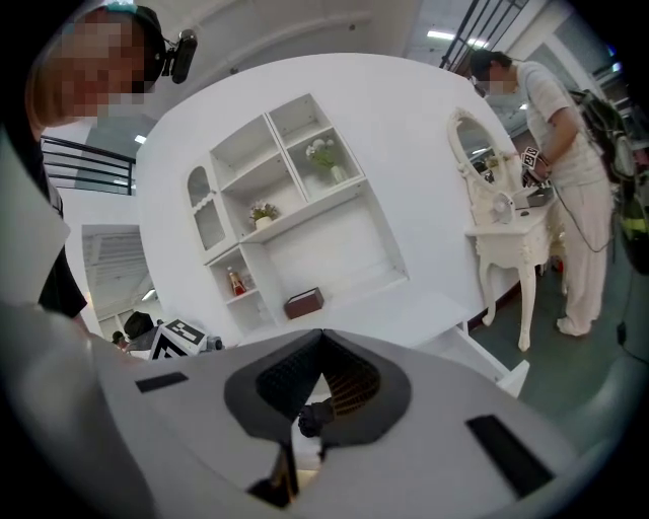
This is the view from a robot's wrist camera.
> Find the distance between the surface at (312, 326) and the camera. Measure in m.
0.659
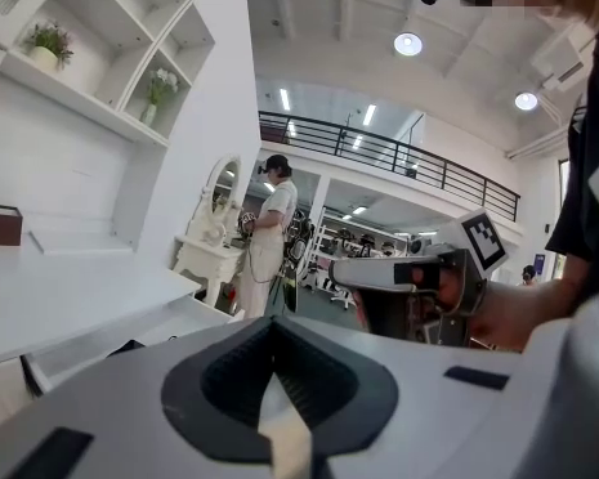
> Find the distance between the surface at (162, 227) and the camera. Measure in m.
1.111
